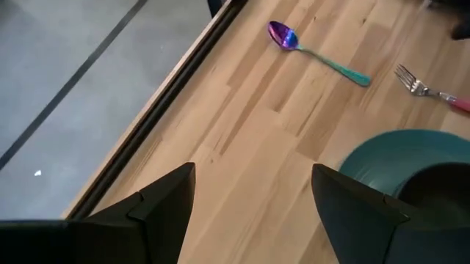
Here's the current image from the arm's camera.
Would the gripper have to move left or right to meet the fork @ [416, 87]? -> Right.
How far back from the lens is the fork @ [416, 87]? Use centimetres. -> About 38.1 centimetres.
